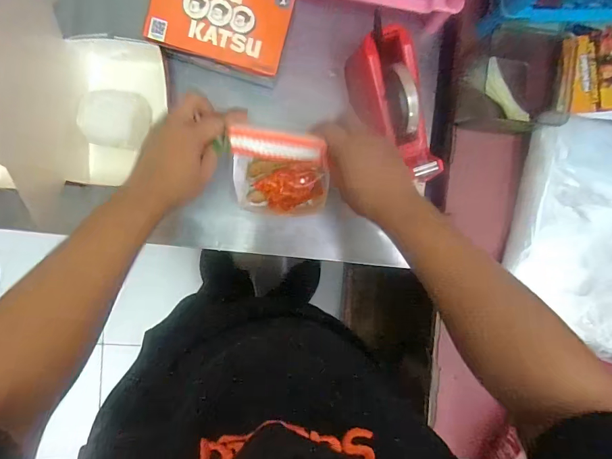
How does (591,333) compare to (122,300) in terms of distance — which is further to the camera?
(122,300)

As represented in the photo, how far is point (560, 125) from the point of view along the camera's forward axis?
493 millimetres

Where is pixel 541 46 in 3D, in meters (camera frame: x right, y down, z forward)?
(0.317, -0.246, 0.525)

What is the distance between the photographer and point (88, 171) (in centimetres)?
53.4

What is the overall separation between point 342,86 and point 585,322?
0.47 meters

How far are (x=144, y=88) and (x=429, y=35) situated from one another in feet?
1.34

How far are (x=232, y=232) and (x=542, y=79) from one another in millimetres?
477

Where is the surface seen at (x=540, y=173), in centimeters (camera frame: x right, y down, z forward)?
(31.3, -7.6, 52.3)

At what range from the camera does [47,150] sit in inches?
17.07

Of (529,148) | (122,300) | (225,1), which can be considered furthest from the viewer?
(122,300)

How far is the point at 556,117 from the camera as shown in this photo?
0.50m

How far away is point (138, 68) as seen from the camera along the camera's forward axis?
0.54 metres

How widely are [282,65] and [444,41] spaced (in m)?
0.24

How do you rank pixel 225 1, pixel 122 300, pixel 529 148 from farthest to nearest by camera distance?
pixel 122 300 > pixel 529 148 > pixel 225 1

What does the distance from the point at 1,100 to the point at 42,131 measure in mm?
55

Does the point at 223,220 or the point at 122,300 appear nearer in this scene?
the point at 223,220

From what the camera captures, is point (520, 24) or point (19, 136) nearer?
point (19, 136)

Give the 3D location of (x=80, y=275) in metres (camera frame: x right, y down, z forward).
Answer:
(-0.199, 0.041, 0.345)

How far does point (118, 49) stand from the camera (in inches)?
20.38

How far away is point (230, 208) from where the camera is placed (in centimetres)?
55.0

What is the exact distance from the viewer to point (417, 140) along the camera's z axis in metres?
0.50

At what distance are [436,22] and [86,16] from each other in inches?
18.80

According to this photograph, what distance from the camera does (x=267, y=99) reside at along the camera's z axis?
556mm
